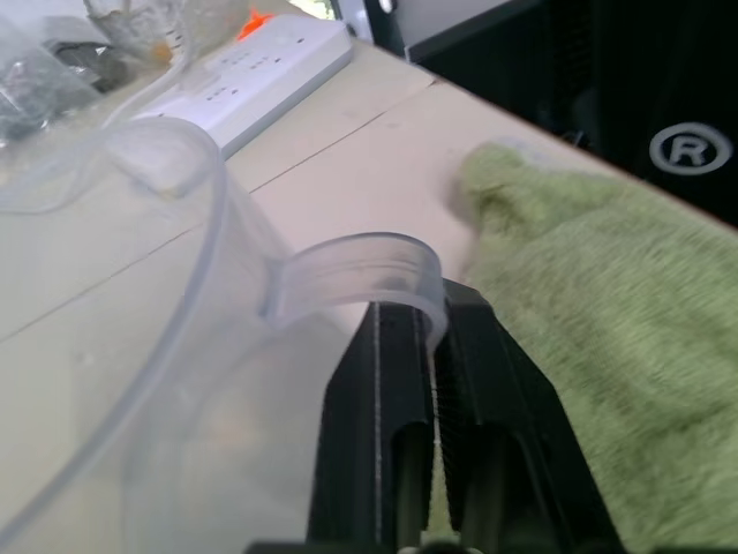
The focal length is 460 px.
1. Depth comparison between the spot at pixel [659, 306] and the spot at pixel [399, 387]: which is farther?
spot at pixel [659, 306]
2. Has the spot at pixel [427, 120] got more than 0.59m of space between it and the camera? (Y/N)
N
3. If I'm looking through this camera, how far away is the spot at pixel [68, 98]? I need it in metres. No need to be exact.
0.39
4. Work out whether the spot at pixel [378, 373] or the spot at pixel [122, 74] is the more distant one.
spot at pixel [122, 74]
